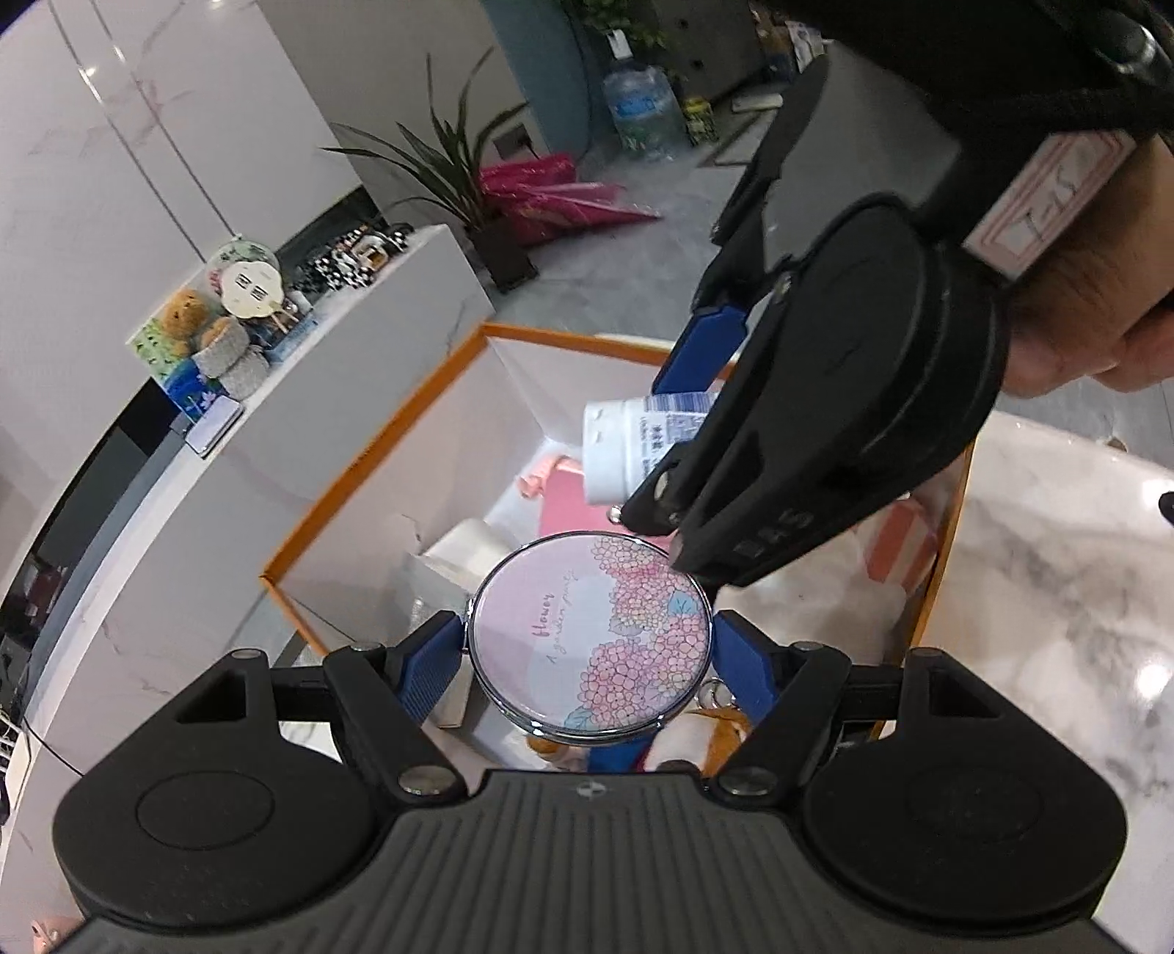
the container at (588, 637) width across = 6 cm
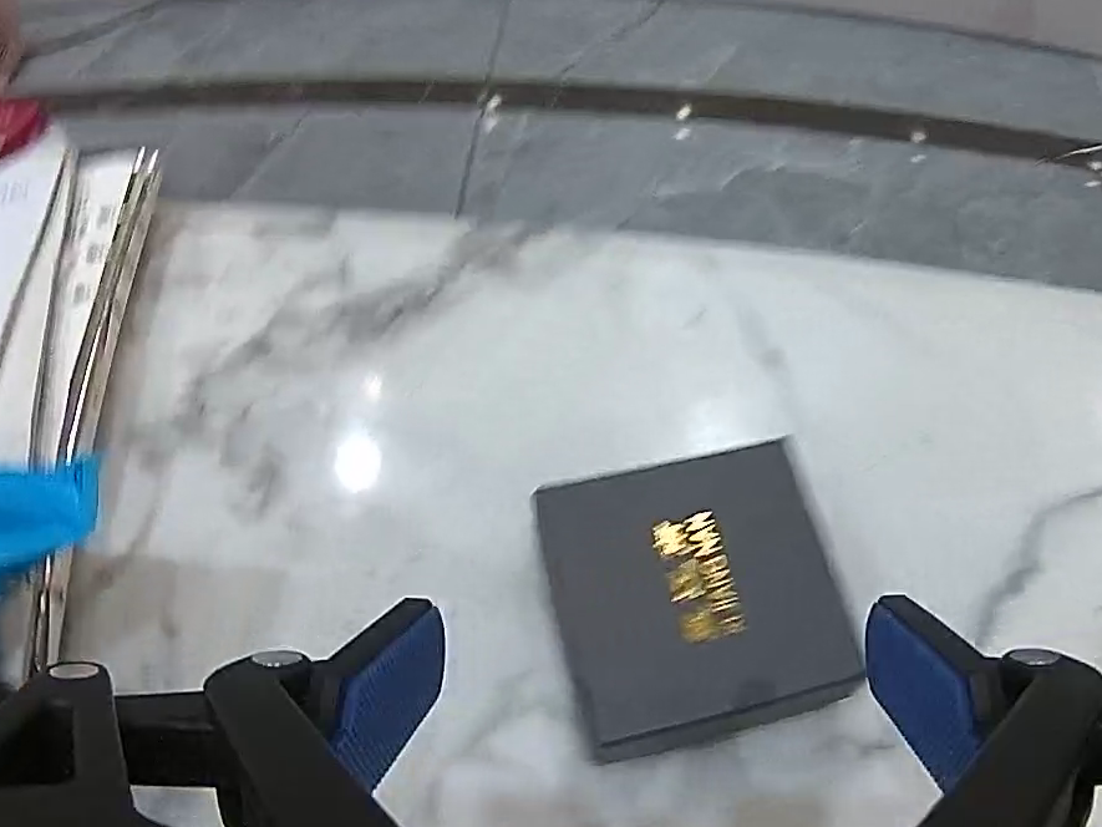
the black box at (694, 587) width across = 7 cm
